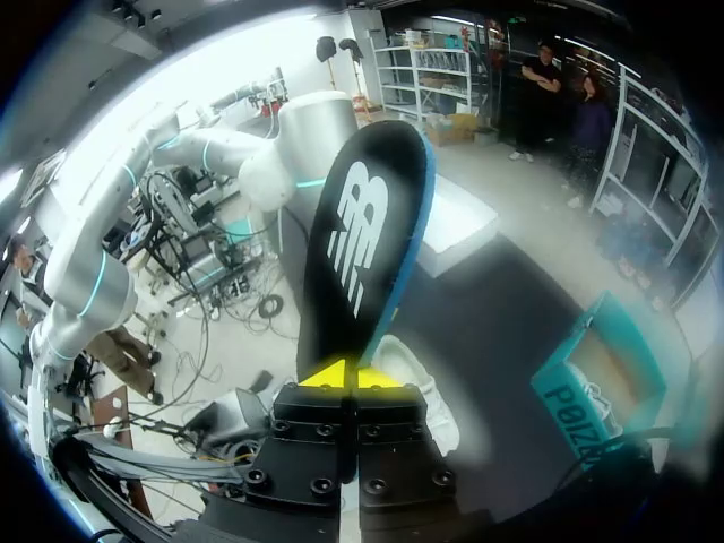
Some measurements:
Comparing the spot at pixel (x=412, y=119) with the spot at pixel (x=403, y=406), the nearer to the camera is the spot at pixel (x=403, y=406).
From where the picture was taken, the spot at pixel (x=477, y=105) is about 8.1 ft away.
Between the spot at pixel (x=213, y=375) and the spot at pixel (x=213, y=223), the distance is 4.7 ft.
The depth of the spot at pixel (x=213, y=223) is 6.6 ft.
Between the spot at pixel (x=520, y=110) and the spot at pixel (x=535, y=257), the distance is 8.8 ft.
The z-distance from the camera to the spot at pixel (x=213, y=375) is 4.5 ft.
